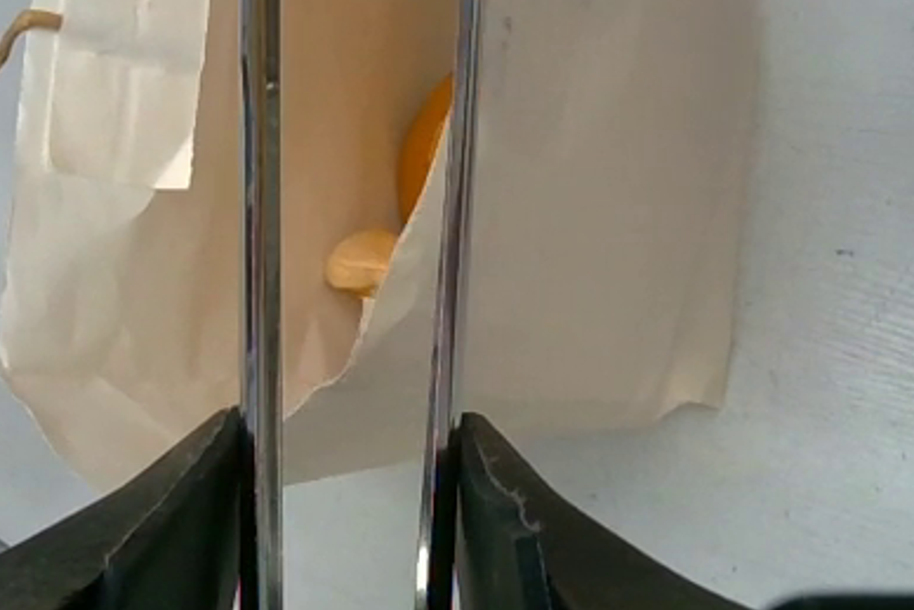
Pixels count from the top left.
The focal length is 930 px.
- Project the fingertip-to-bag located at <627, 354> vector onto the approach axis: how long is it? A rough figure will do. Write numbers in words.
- five inches
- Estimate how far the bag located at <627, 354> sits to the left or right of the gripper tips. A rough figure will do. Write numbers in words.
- right: four inches
